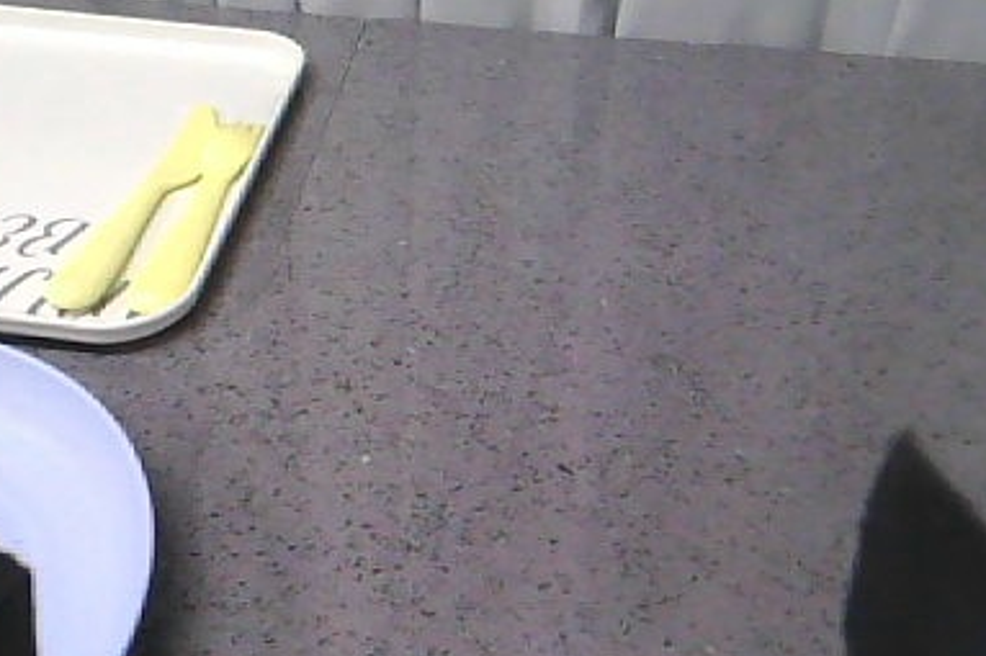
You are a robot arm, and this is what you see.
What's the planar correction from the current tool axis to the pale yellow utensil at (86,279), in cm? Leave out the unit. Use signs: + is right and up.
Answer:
[-13, -11]
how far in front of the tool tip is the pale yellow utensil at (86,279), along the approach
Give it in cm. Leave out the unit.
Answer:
36
